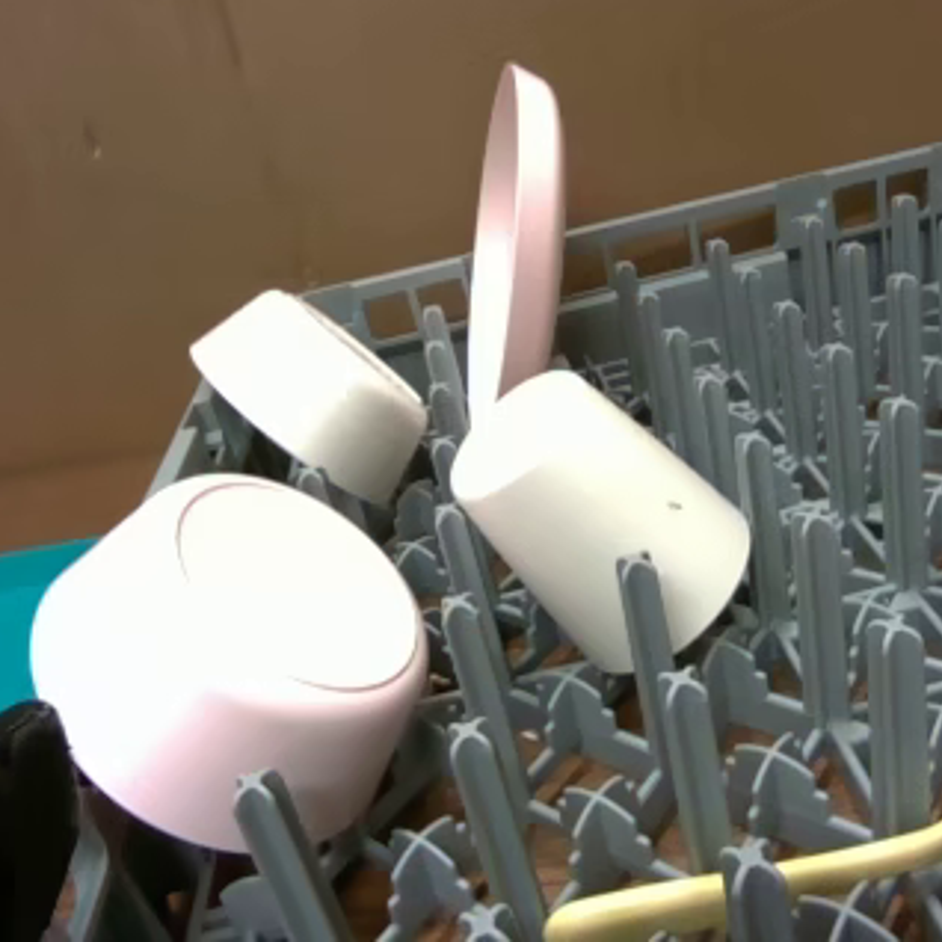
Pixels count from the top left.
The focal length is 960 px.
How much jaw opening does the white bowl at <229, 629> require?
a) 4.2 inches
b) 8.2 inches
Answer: a
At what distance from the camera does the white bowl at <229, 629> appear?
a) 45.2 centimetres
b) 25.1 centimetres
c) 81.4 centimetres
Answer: b
